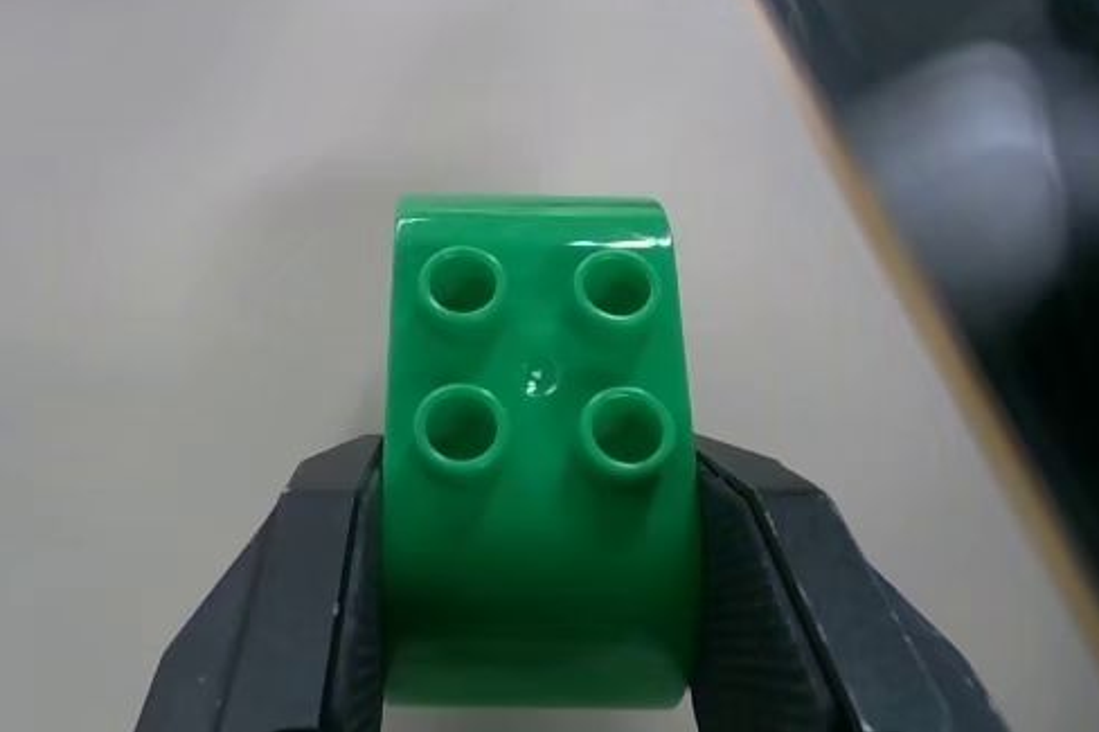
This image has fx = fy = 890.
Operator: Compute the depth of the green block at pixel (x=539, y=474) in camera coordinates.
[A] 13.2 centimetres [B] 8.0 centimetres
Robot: B
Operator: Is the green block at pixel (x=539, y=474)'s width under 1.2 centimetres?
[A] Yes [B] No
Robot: B
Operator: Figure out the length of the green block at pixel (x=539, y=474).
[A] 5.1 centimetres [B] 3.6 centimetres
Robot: A
